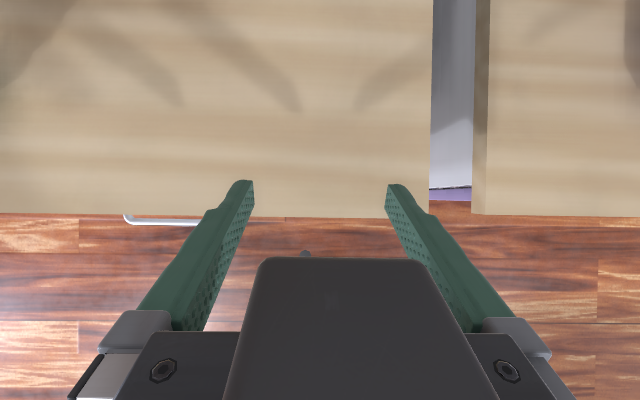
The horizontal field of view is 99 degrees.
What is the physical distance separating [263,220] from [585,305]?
1286 millimetres

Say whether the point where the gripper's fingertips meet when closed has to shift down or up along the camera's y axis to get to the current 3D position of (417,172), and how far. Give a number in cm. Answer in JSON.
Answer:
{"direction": "up", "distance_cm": 2.0}

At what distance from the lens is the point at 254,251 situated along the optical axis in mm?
1026

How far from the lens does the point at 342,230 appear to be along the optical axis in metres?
1.033

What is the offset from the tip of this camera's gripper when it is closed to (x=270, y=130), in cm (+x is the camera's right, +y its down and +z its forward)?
(-4.1, -5.4, 5.9)

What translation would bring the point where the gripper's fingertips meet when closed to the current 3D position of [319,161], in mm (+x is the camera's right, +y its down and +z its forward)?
(-1, -29, 60)

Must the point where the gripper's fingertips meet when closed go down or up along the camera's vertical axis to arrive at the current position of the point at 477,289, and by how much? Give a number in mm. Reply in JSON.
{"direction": "down", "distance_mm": 32}

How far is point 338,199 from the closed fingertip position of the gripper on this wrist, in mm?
63

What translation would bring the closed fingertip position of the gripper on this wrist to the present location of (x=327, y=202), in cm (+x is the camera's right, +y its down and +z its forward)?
(0.6, 0.6, 6.0)

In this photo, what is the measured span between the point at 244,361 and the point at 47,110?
11.81 inches

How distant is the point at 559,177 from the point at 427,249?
12.42 inches

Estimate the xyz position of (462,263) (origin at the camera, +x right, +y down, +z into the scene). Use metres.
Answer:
(0.052, 0.023, 0.100)

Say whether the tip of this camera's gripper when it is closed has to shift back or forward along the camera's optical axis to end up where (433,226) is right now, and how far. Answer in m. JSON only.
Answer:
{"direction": "back", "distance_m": 0.046}

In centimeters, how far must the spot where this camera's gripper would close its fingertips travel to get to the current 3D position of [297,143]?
7.6

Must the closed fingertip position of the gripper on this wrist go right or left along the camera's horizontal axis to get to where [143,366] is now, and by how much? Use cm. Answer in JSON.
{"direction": "left", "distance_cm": 3.4}

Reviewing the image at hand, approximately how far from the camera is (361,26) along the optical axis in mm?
228

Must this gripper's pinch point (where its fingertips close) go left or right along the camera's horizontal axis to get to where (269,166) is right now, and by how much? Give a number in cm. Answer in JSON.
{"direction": "left", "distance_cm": 4.2}

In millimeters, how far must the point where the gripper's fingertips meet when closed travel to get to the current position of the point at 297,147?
74

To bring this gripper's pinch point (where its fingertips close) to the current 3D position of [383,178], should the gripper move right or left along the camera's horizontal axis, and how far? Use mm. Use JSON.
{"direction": "right", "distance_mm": 53}

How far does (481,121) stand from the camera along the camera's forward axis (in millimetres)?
324
